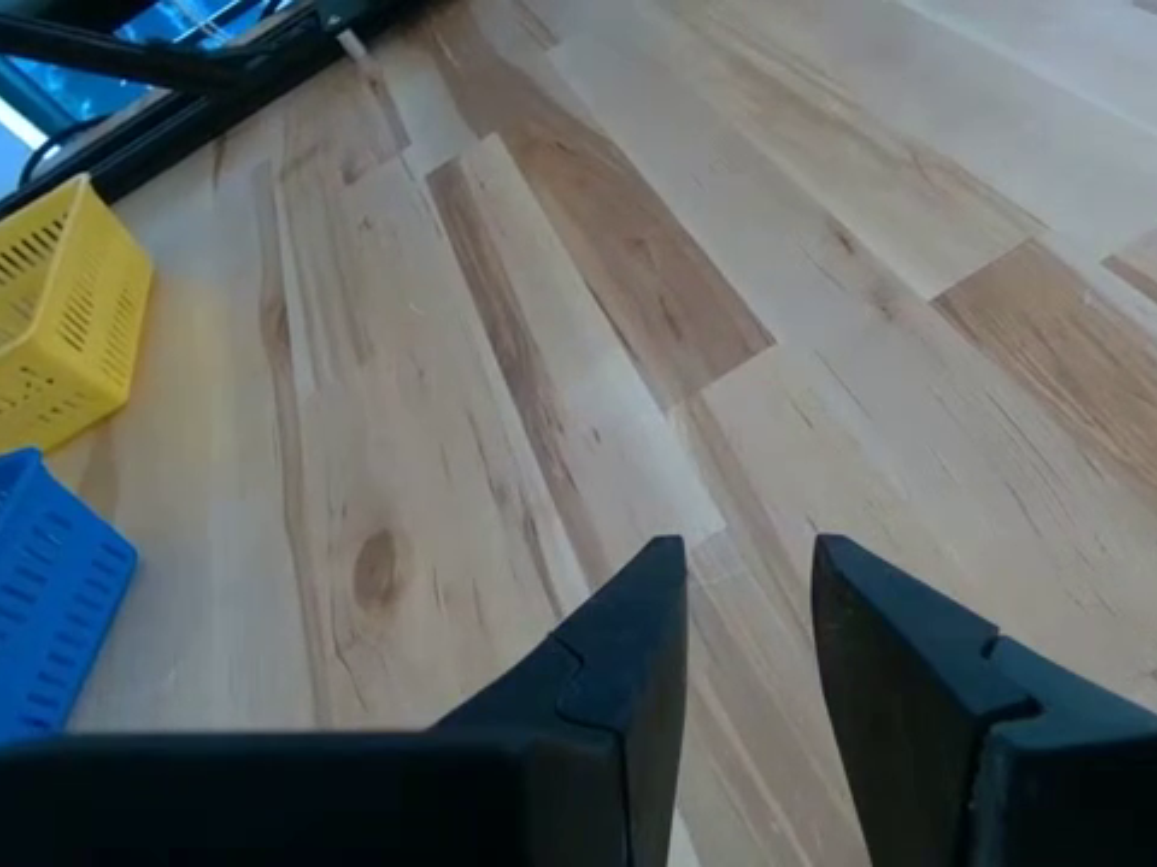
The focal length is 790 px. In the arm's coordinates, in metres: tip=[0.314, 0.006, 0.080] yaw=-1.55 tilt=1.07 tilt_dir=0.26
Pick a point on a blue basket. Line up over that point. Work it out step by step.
Blue basket: at (13, 562)
Spot straight below the gripper: (887, 749)
Error right in the picture ≈ -0.270 m
Error up in the picture ≈ 0.073 m
Picture right, in the arm's axes = (cos(yaw), sin(yaw)) = (cos(-1.55), sin(-1.55)) = (0.021, -1.000)
Picture up, in the arm's axes = (-sin(yaw), cos(yaw)) = (1.000, 0.021)
Move = error right · picture right + error up · picture up = -0.270 · (0.021, -1.000) + 0.073 · (1.000, 0.021) = (0.067, 0.272) m
Goal = tip + move = (0.314, 0.006) + (0.067, 0.272) = (0.381, 0.278) m
Distance to move = √(0.067² + 0.272²) = 0.280 m
Lined up before the move (within 0.02 m)? 0.280 ≥ 0.02, so no
